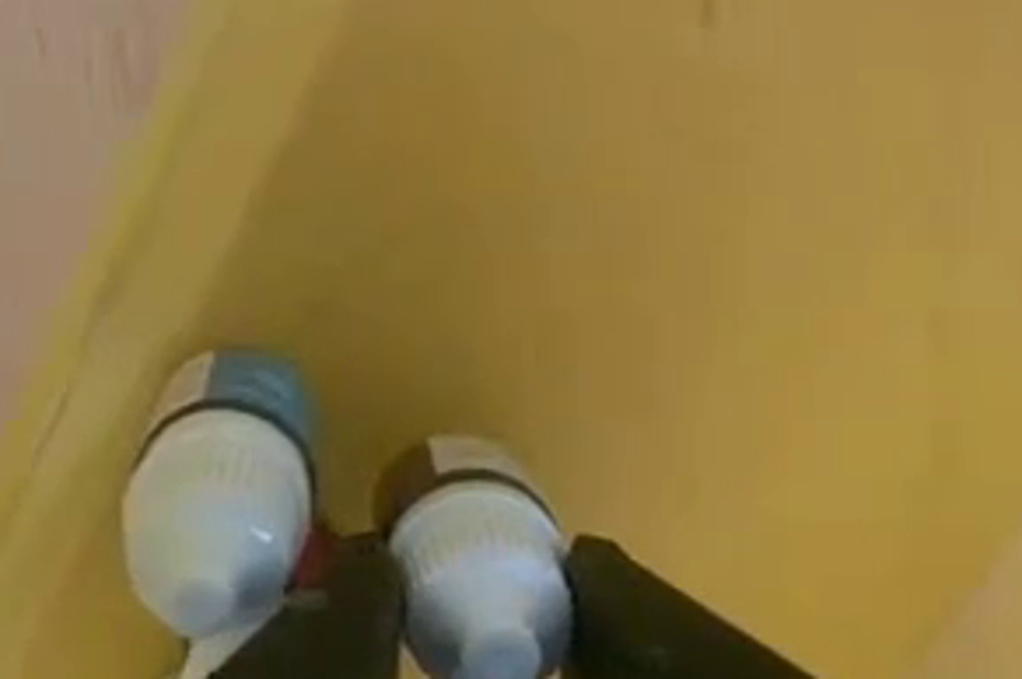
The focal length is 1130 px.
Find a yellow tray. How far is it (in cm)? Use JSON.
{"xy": [894, 260], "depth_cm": 13.3}
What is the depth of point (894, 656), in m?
0.151
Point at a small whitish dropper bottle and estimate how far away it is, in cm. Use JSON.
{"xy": [470, 565], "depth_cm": 9.9}
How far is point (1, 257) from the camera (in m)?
0.127
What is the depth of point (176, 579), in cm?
9.9
